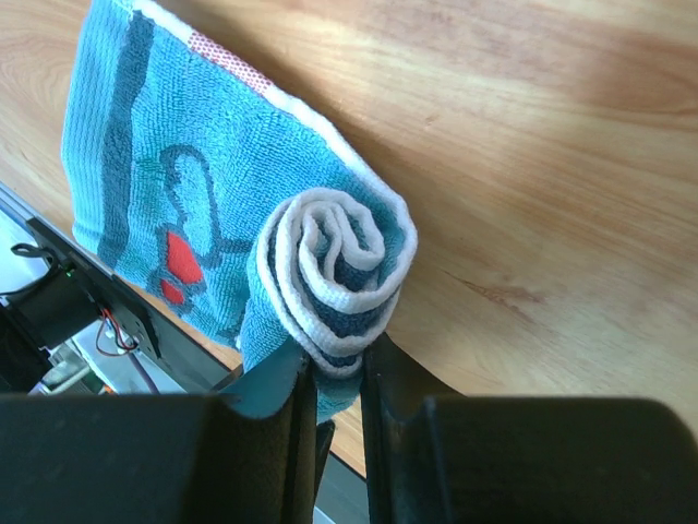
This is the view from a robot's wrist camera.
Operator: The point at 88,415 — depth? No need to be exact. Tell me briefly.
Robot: The camera sees the point at 88,415 at a depth of 3 cm.
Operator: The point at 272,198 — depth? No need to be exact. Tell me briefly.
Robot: The camera sees the point at 272,198 at a depth of 14 cm.
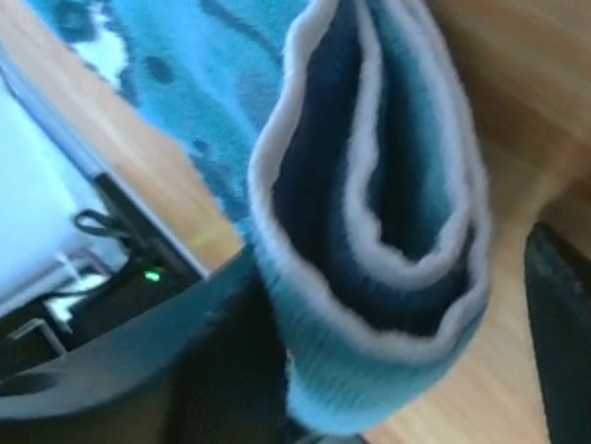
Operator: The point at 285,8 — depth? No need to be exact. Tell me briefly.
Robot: The camera sees the point at 285,8 at a depth of 14 cm.
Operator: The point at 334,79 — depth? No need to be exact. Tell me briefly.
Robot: The camera sees the point at 334,79 at a depth of 12 cm.
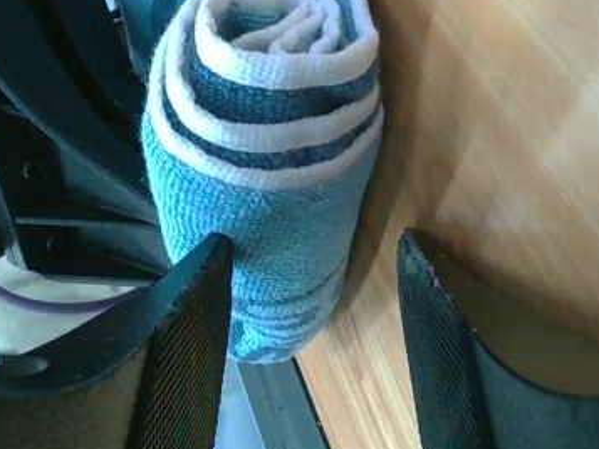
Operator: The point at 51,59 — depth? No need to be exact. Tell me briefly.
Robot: The camera sees the point at 51,59 at a depth of 19 cm.
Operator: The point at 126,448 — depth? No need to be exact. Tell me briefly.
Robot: The camera sees the point at 126,448 at a depth of 7 cm.
